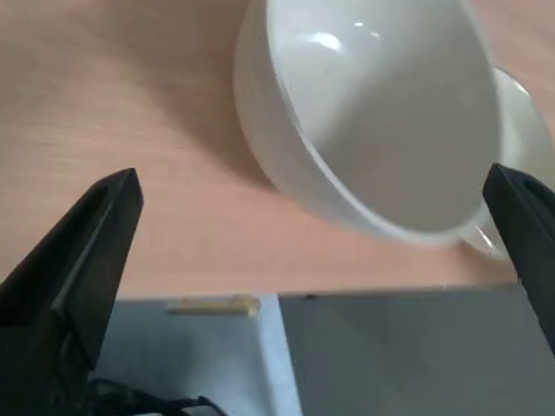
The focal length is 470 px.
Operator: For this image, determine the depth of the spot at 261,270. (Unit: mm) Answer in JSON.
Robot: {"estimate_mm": 211}
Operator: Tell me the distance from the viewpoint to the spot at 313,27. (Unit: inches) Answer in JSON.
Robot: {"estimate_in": 9.5}
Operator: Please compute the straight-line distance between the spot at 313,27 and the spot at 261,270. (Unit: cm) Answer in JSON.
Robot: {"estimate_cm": 12.8}
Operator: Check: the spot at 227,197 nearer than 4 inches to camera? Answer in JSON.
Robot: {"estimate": false}
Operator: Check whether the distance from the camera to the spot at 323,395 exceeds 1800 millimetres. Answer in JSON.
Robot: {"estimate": false}
